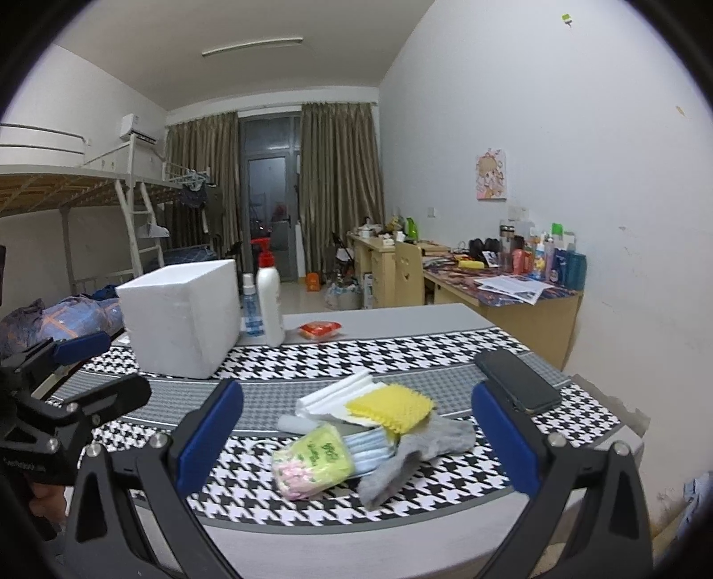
From the camera, the spot at <172, 304> is more distant than the spot at <297, 437> by 0.055 m.
The camera is separated from the spot at <443, 523> by 0.165 m.
Going straight from the spot at <346, 145> to the spot at <410, 318> covers 3.689 m.
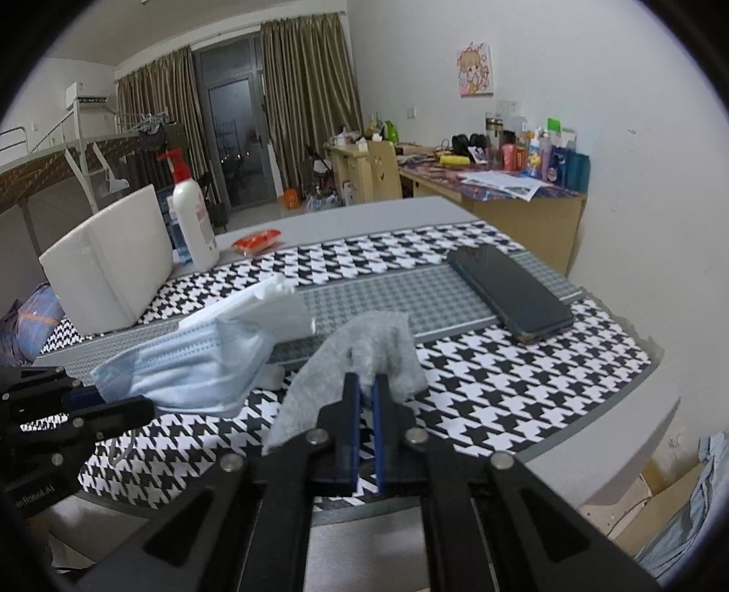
From the camera, the spot at <354, 136> is more distant than the spot at <482, 146> by 1.466 m.
The camera is separated from the spot at <424, 250> by 0.365 m.
Going straight from the spot at <142, 429> to the spot at <424, 250> covers 0.383 m.
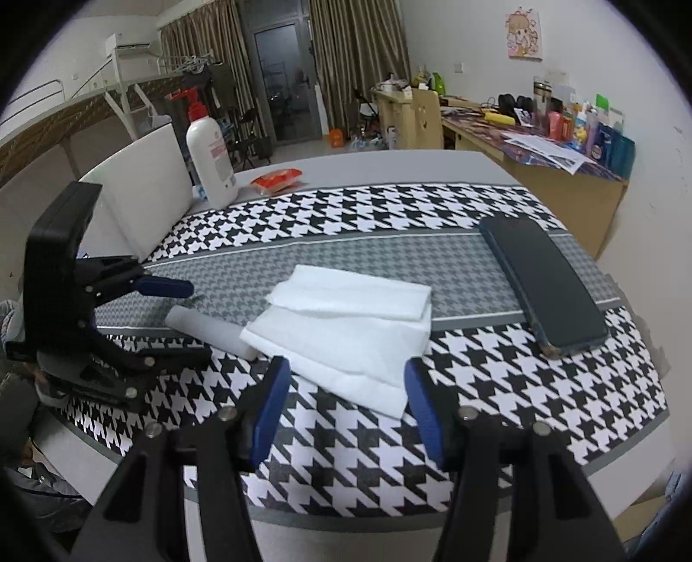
From the camera, the spot at <351, 286> is more distant than the spot at <462, 429> by 0.125 m.
The camera is separated from the spot at <194, 104> by 0.253 m.
Going straight from the spot at <267, 133> to the spot at <565, 217> covers 3.904 m.
